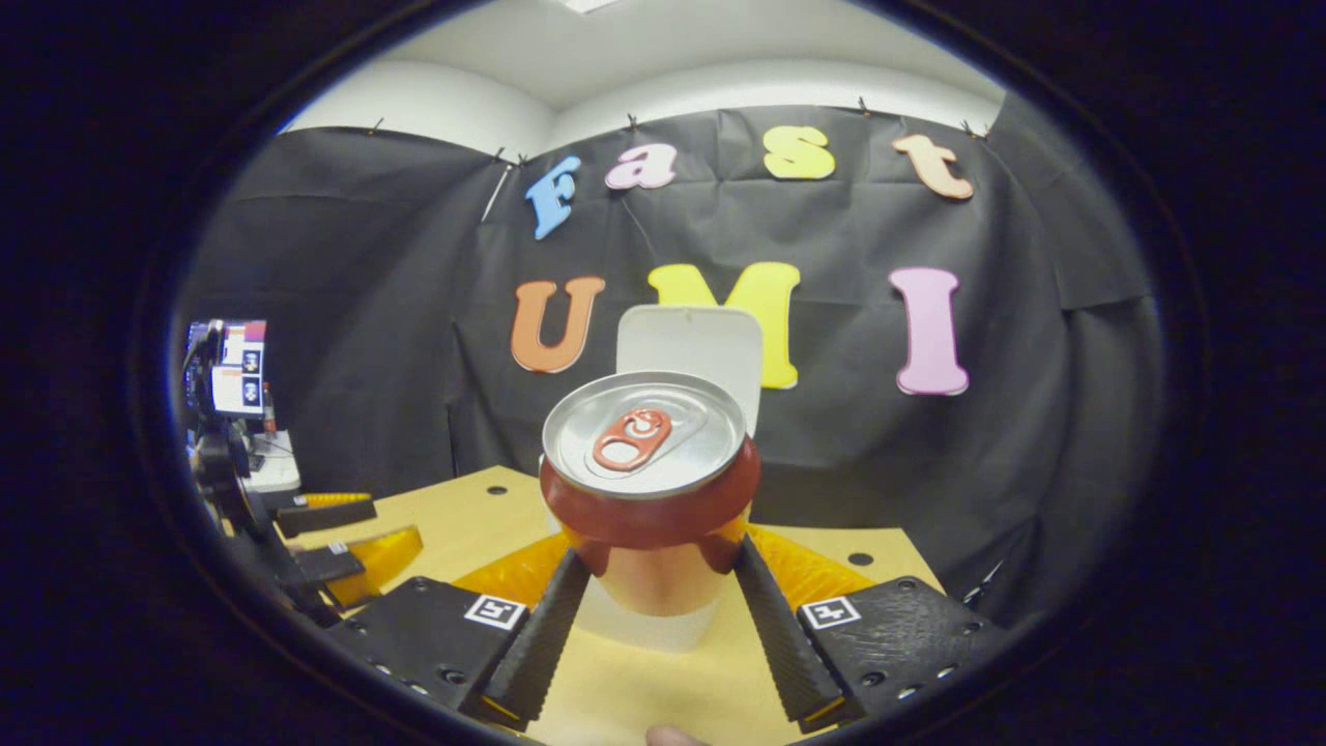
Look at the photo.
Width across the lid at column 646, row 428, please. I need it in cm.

about 5.5 cm

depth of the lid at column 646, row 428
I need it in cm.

about 8.8 cm

